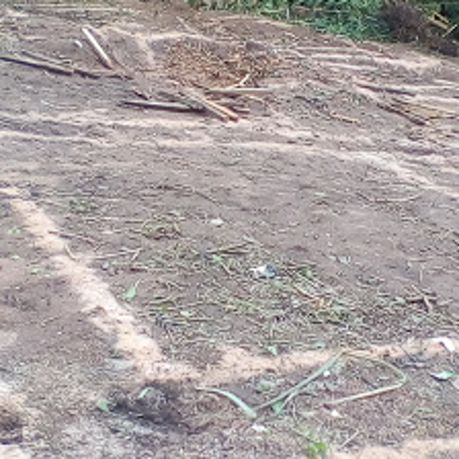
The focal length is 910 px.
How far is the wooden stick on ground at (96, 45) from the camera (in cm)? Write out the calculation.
Edges: (82, 27), (112, 69)
Real span ~ 40.8 cm
Span in pixels = sqrt((112 - 82)**2 + (69 - 27)**2) = 52 px
Distance from the camera = focal length * real span / span in pixels = 910 * 40.8 / 52 = 714.0 cm
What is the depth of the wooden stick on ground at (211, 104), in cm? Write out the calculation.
Edges: (182, 90), (239, 120)
Real span ~ 44.8 cm
Span in pixels = sqrt((239 - 182)**2 + (120 - 90)**2) = 64 px
Distance from the camera = focal length * real span / span in pixels = 910 * 44.8 / 64 = 637.0 cm
